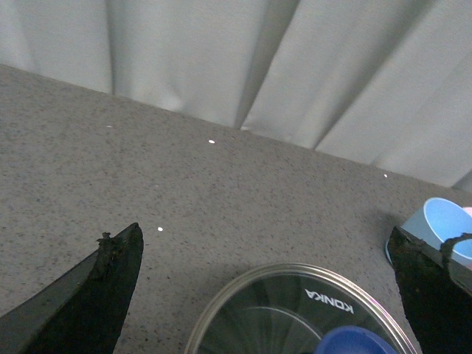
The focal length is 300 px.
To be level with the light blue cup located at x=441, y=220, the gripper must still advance twenty centimetres.
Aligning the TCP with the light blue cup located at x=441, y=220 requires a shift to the right.
